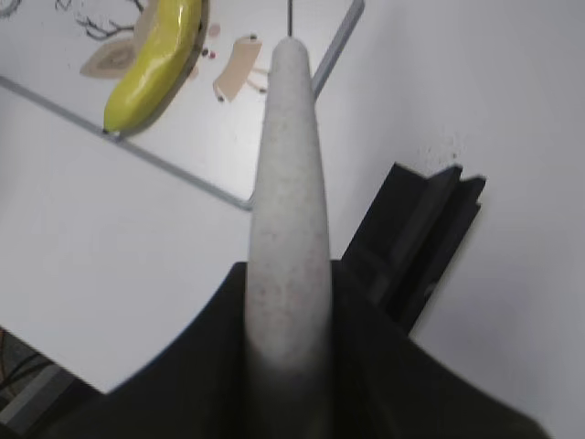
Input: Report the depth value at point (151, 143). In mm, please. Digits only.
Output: 405
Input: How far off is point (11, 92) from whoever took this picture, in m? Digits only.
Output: 0.430
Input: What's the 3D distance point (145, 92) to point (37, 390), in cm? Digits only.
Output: 60.2
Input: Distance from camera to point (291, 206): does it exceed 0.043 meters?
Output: Yes
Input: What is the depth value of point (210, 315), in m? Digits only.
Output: 0.089
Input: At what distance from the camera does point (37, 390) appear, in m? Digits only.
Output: 0.728
